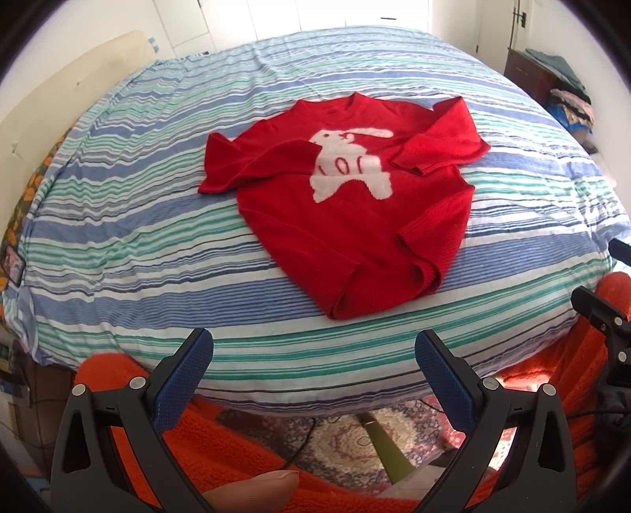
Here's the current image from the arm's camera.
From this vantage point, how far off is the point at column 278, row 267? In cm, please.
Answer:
around 27.7 cm
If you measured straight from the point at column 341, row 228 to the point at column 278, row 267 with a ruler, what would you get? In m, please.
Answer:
around 0.088 m
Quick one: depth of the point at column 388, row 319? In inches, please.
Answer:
around 9.0 in
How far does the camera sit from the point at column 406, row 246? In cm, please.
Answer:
around 25.6 cm
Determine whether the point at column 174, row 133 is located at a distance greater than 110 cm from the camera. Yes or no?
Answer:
no
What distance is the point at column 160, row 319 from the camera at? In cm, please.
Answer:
around 26.4 cm
